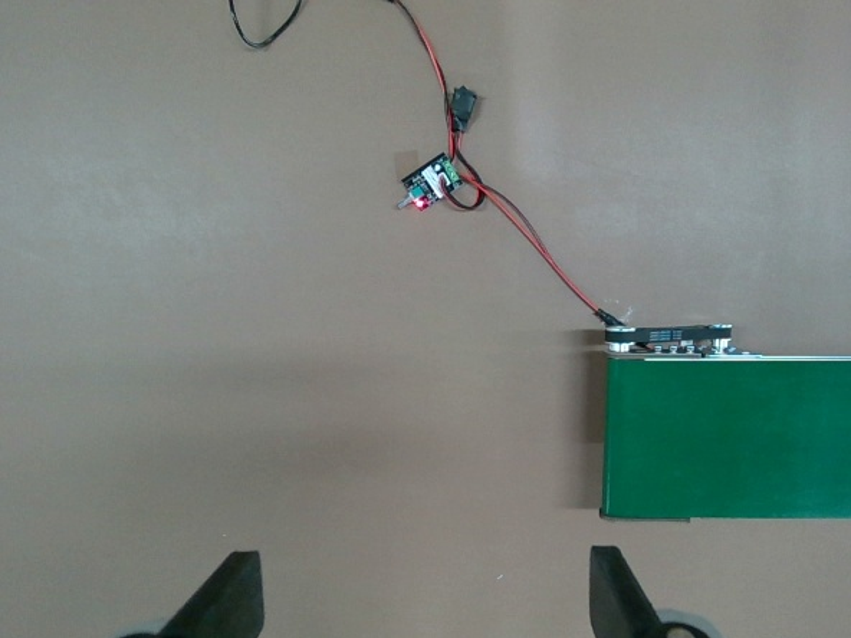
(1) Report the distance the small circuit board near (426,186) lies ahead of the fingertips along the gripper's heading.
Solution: Roughly 390 mm
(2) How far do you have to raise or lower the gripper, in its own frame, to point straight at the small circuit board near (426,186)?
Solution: 188 mm up
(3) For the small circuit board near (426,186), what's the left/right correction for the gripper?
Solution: 27 mm to the left
